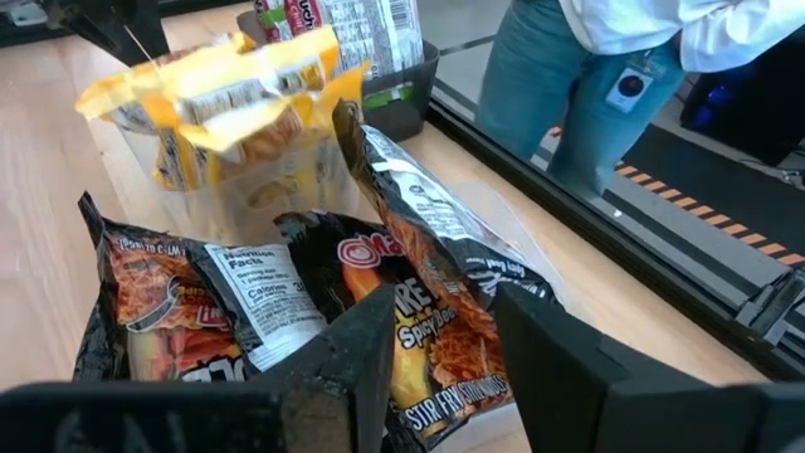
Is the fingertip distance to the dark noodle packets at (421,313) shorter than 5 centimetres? no
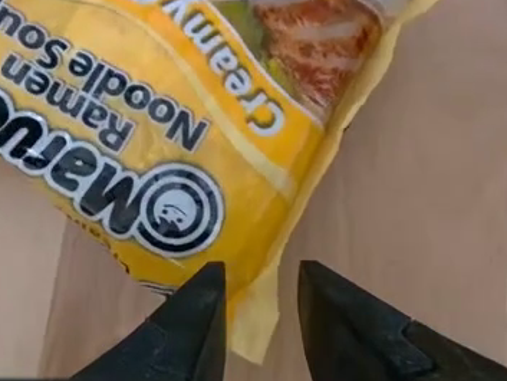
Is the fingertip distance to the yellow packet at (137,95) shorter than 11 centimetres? yes
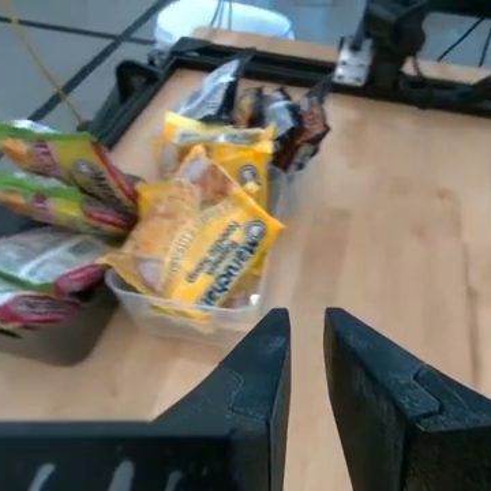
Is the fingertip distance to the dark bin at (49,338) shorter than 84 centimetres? yes
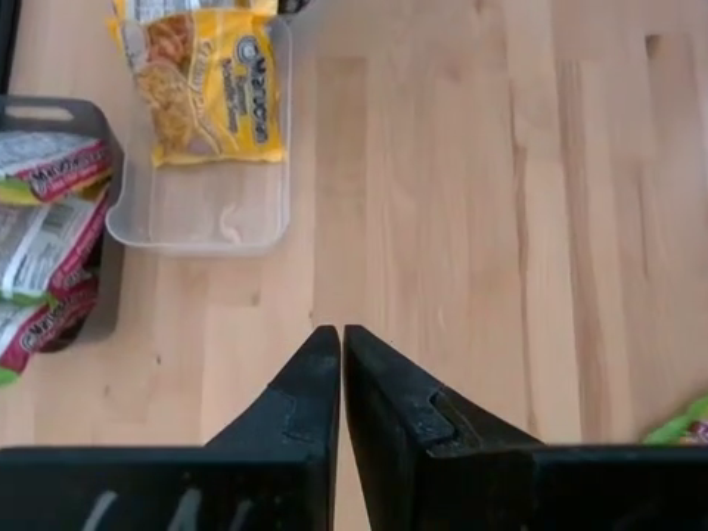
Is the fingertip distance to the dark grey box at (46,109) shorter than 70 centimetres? yes
